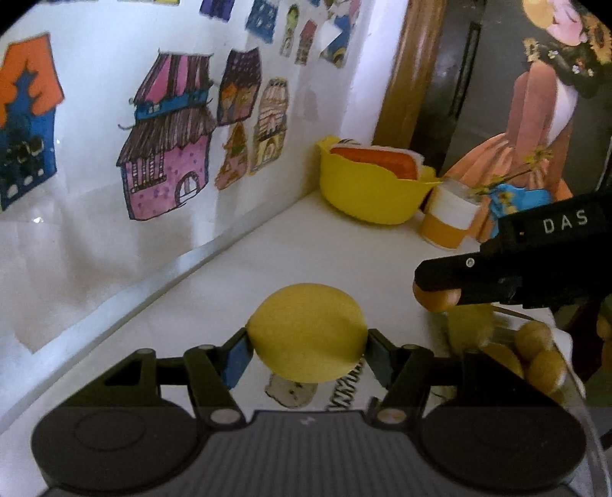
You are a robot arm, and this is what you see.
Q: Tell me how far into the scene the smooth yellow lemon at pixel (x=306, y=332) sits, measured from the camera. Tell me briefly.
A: The smooth yellow lemon at pixel (x=306, y=332) sits 12.5 centimetres from the camera.
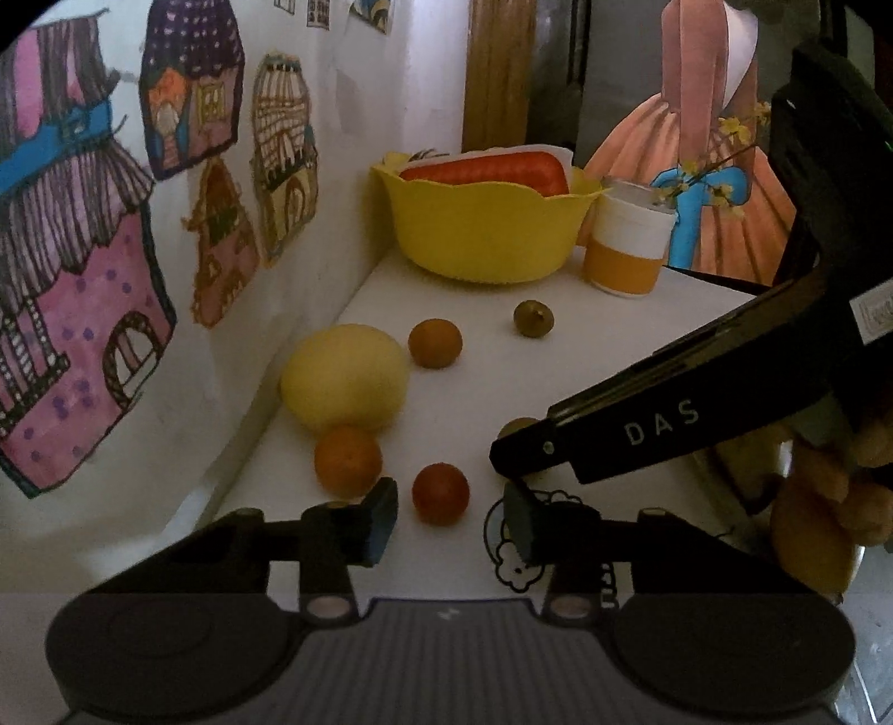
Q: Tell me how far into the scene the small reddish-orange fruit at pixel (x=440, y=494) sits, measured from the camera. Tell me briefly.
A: The small reddish-orange fruit at pixel (x=440, y=494) sits 16.3 centimetres from the camera.
